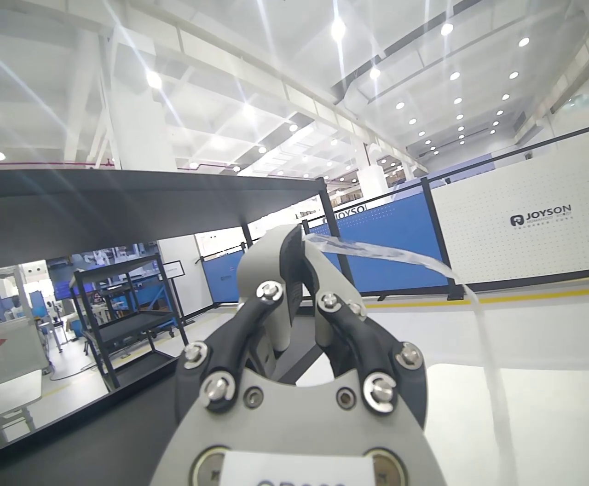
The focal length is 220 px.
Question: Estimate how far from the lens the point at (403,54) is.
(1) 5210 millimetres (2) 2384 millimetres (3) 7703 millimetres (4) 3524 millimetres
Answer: 4

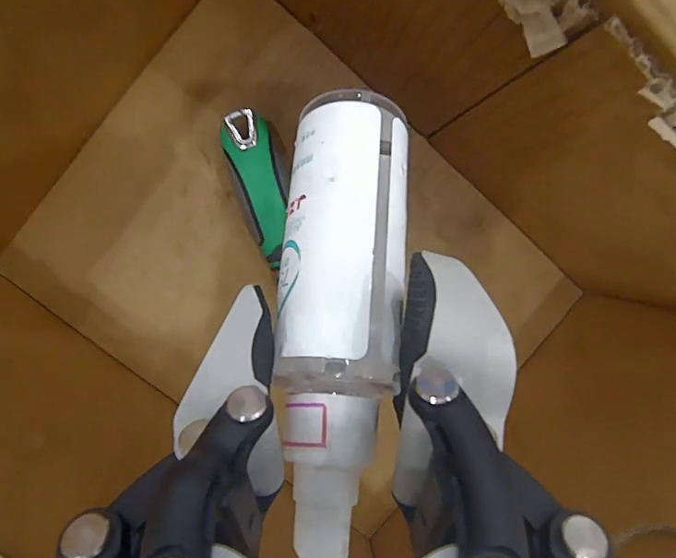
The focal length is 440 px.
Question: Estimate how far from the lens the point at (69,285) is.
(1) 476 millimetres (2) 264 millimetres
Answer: 2

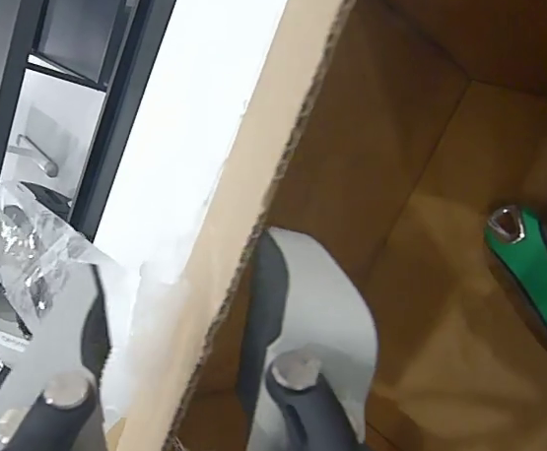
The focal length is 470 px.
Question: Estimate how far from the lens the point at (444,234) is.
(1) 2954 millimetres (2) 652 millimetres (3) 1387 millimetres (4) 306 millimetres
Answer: 4

